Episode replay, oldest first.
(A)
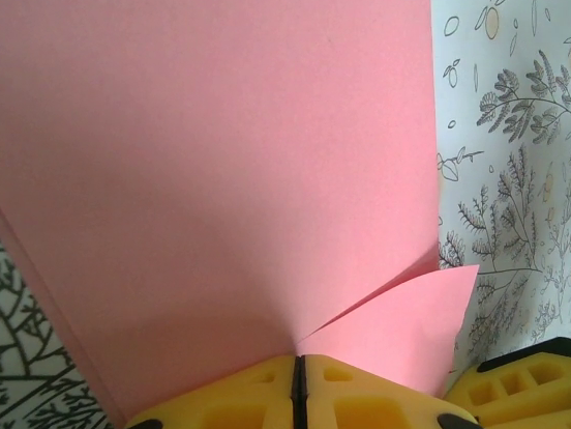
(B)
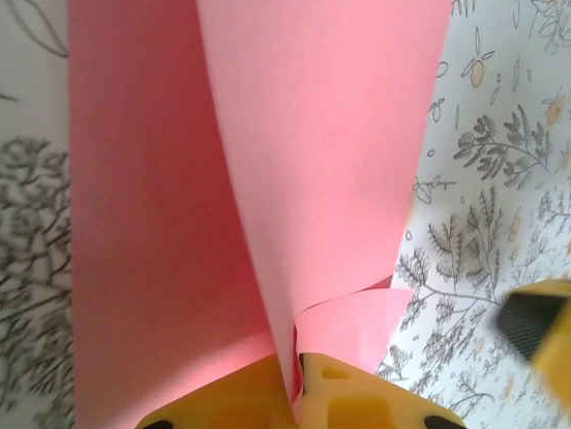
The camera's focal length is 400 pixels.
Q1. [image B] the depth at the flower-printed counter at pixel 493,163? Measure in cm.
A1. Roughly 17.6 centimeters

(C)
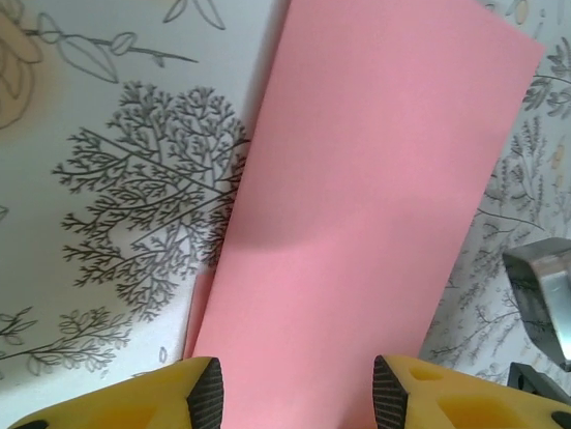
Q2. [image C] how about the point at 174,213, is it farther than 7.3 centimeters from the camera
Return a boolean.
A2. True

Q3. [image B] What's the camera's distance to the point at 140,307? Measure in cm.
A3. Roughly 8.4 centimeters

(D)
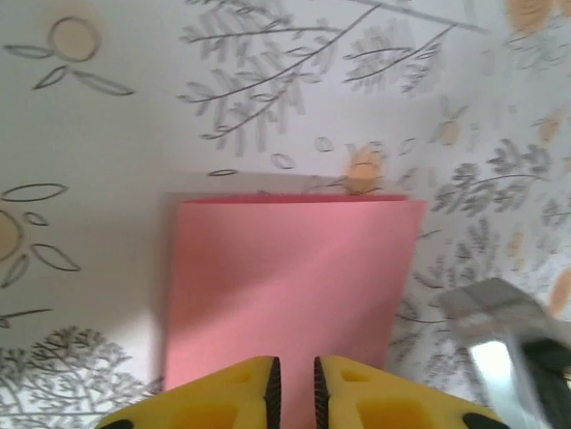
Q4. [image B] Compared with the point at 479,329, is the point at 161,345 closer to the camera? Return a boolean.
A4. True

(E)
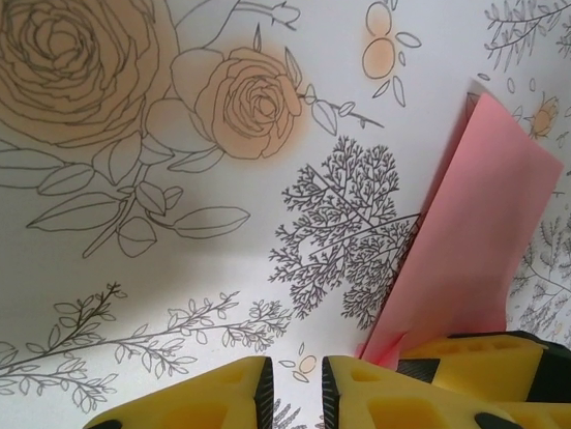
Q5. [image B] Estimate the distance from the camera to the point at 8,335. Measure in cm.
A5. Roughly 6.9 centimeters

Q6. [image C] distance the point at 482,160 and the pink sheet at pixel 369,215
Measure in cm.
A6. Roughly 6.8 centimeters

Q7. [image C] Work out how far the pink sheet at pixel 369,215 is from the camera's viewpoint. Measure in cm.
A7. Roughly 13.6 centimeters

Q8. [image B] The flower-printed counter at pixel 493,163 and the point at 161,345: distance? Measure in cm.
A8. Roughly 15.6 centimeters

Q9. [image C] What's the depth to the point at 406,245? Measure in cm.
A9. Roughly 15.2 centimeters

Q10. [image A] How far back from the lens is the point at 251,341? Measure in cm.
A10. Roughly 8.4 centimeters

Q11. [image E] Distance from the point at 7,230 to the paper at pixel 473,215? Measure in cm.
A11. Roughly 16.0 centimeters

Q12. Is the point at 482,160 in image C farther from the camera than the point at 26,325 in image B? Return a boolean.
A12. True

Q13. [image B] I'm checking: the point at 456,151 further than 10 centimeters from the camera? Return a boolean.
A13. True

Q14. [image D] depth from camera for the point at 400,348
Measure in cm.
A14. Roughly 17.7 centimeters

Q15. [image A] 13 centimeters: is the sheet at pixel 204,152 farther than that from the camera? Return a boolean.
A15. False

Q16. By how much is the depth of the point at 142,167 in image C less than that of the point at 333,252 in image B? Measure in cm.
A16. 2.7 centimeters

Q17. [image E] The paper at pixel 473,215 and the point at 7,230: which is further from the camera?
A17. The paper at pixel 473,215

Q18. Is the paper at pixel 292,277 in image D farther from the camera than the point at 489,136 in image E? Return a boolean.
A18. False

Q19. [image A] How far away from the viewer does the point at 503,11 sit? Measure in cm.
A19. Roughly 13.3 centimeters

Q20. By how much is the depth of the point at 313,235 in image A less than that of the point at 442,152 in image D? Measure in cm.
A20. 6.9 centimeters

